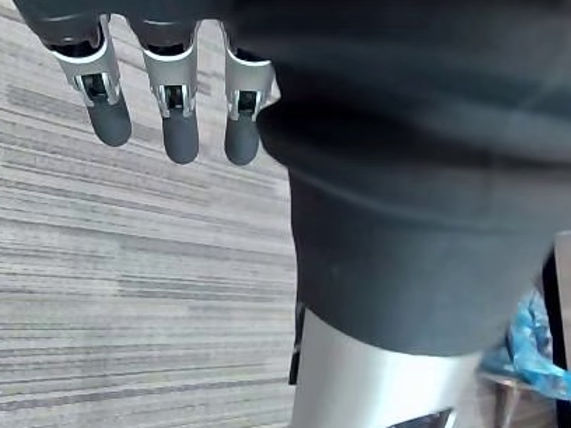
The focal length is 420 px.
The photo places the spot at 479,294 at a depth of 2.6 inches.
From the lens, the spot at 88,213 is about 23.3 inches away.
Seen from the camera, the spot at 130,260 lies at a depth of 24.6 inches.
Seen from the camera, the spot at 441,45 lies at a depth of 1.9 inches.
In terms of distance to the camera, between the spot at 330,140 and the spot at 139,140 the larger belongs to the spot at 139,140.
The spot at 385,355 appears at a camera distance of 2.8 inches.
